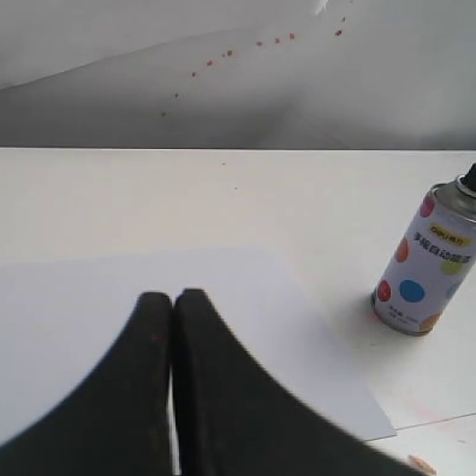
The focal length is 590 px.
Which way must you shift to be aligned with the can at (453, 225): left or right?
Right
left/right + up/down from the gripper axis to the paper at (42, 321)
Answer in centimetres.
Left 10.1 centimetres / down 18.4 centimetres
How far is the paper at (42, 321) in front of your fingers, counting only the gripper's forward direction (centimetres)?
30.7 centimetres
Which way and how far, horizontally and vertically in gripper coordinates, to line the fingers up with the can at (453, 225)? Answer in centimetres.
Right 22.9 centimetres / down 11.6 centimetres
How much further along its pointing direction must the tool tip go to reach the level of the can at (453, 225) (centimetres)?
34.3 centimetres
